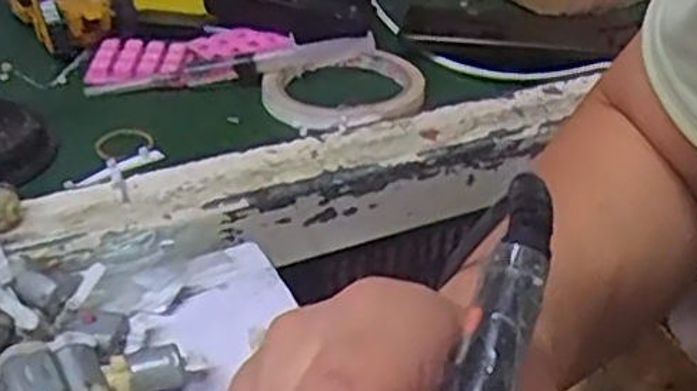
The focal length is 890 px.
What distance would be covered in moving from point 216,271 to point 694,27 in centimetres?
22.5

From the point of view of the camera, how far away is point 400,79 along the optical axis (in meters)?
0.573

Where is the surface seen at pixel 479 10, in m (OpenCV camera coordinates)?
(0.100, -0.141, 0.674)

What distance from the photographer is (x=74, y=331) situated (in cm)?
34.9

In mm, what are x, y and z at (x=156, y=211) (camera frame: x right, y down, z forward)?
(-89, 8, 419)

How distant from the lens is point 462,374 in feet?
0.620

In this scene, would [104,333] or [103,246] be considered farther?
[103,246]

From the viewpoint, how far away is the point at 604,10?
672 millimetres

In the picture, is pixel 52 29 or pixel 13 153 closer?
pixel 13 153

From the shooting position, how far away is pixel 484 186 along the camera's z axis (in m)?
0.500

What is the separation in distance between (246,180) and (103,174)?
0.068m

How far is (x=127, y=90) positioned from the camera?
0.537m

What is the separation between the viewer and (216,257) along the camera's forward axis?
0.411 meters

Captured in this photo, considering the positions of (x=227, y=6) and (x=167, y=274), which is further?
(x=227, y=6)

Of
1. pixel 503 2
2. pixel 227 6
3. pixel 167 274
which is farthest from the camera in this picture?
pixel 503 2

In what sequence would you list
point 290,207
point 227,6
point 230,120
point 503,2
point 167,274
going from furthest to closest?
point 503,2
point 227,6
point 230,120
point 290,207
point 167,274

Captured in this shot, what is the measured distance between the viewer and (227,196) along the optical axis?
1.414 ft

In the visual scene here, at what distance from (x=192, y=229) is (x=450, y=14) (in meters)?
0.326

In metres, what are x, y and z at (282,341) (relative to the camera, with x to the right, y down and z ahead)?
(-0.015, 0.033, 0.202)

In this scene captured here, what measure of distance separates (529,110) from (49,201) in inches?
10.45

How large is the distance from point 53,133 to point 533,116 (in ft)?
0.892

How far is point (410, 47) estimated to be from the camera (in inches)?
23.20

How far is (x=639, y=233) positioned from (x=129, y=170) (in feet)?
0.800
